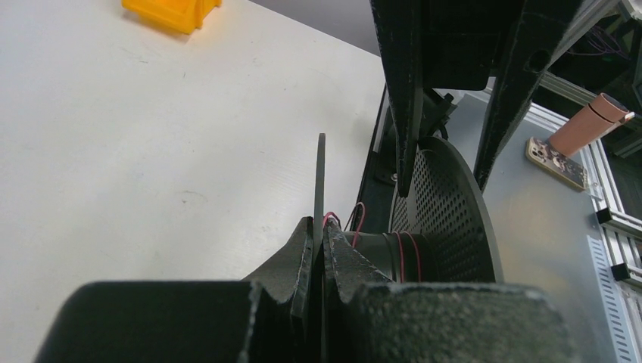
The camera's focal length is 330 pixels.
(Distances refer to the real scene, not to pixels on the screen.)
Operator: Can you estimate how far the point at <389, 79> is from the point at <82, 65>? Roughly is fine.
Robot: 55 cm.
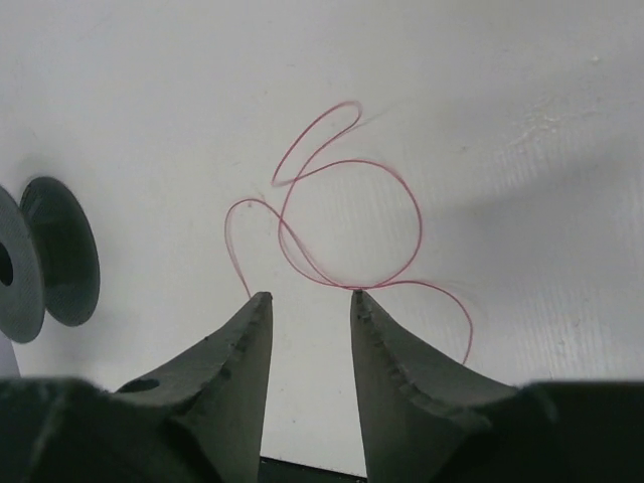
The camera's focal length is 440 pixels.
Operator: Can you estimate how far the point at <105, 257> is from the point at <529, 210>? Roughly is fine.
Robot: 45 cm.
